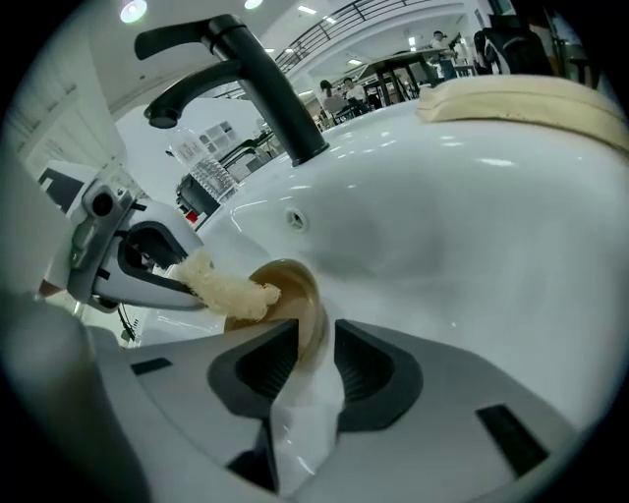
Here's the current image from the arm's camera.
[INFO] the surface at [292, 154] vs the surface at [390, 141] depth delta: 54 mm
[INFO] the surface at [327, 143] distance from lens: 130 mm
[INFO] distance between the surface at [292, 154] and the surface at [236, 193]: 222 mm
